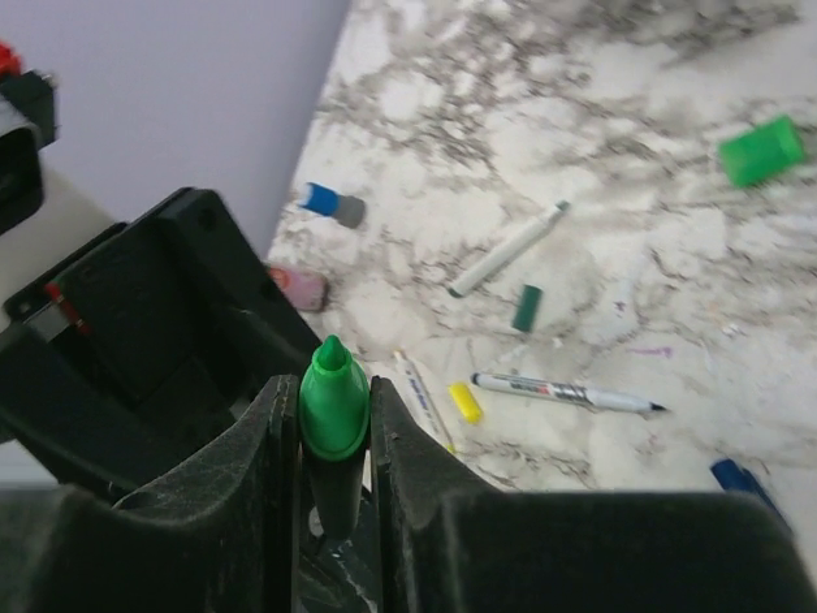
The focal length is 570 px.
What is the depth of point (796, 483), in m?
0.246
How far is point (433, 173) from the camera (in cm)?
50.6
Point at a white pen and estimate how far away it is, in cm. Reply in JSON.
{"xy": [539, 389], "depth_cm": 35.6}
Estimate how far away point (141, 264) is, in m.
0.189
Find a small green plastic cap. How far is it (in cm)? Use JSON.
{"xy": [757, 155], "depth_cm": 27.5}
